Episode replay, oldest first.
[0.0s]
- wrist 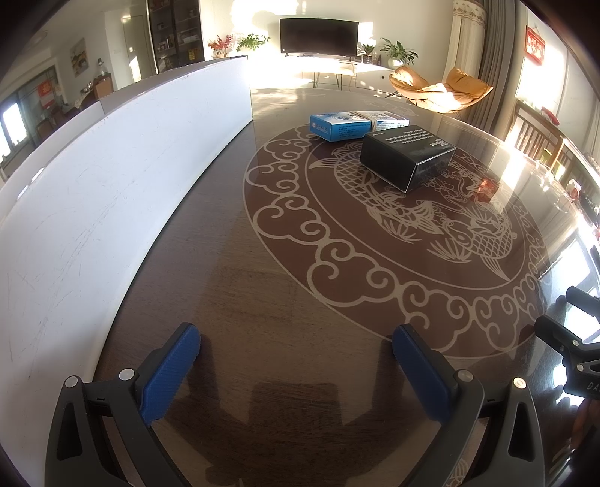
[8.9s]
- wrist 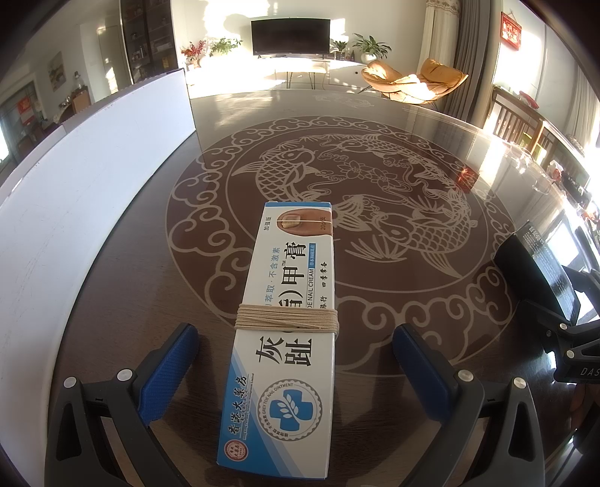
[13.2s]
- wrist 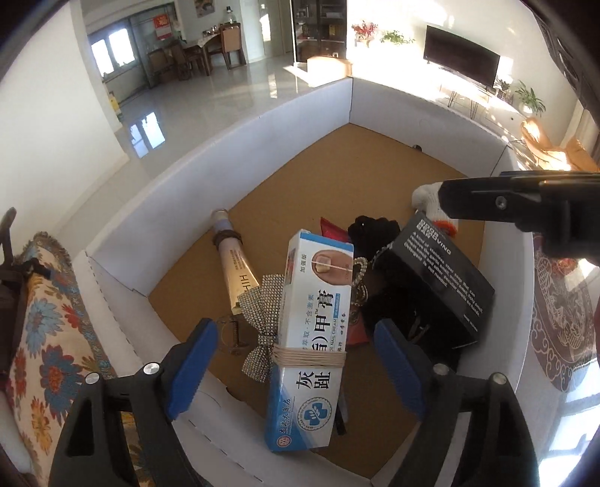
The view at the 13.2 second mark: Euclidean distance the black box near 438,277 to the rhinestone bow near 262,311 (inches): 5.1
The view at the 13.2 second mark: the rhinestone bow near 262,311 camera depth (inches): 6.2
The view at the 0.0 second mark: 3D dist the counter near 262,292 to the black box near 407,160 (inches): 5.9
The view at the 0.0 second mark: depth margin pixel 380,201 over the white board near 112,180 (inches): 2.8
